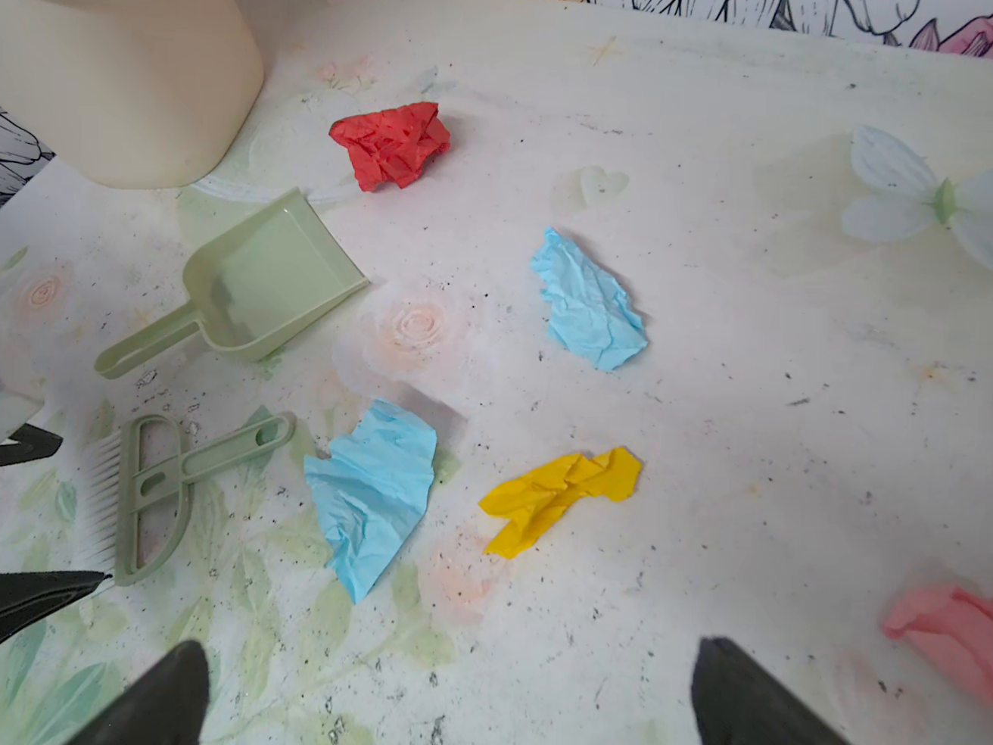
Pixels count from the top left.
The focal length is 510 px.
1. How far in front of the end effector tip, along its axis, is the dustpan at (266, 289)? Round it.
13 inches
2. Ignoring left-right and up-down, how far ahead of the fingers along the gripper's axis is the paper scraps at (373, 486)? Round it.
7 inches
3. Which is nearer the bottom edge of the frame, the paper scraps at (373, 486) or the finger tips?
the finger tips
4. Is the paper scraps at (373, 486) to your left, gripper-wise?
yes
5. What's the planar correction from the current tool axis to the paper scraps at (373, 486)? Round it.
left: 2 inches and down: 4 inches
